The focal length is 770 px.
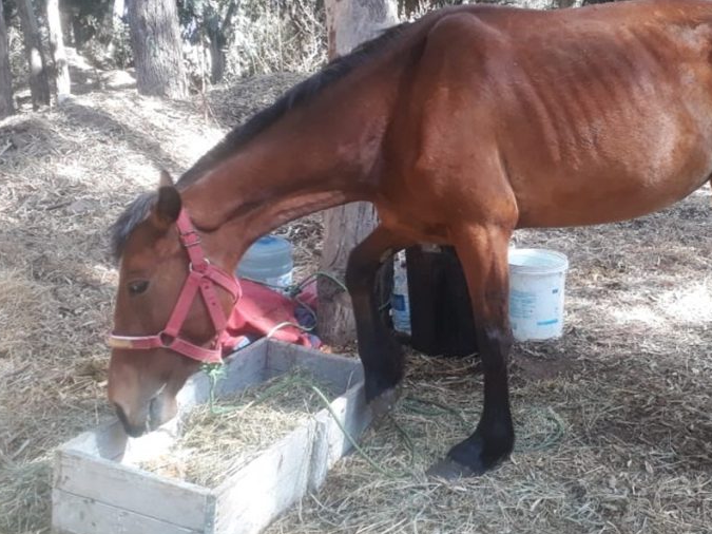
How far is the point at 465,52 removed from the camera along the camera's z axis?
2.64 metres

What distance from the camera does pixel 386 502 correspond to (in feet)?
8.67

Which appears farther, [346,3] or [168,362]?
[346,3]

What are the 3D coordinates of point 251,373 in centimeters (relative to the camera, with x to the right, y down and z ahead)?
(-43, 44, 326)

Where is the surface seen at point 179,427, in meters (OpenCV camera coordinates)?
(-0.63, 0.58, 2.86)

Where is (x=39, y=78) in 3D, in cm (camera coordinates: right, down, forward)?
(-731, -439, 1830)

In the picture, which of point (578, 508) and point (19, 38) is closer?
point (578, 508)

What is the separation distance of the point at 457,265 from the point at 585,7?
1.27 metres

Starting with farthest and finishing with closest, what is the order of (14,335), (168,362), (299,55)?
(299,55) > (14,335) > (168,362)

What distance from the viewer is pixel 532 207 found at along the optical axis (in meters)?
2.79

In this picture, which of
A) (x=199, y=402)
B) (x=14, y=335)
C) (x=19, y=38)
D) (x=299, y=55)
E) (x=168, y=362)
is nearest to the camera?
(x=168, y=362)

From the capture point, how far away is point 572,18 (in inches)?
111

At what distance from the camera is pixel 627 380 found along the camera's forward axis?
11.6 ft

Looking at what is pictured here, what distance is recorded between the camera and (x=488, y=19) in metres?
2.78

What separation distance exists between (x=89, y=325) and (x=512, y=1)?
1655cm

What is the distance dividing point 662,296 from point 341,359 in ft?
7.92

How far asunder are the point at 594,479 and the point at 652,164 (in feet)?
3.82

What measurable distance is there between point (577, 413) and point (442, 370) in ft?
2.20

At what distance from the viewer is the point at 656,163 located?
2.73 meters

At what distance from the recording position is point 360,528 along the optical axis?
2503mm

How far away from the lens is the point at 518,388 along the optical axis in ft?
11.3

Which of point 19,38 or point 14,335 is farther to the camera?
point 19,38

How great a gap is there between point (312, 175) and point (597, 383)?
173cm
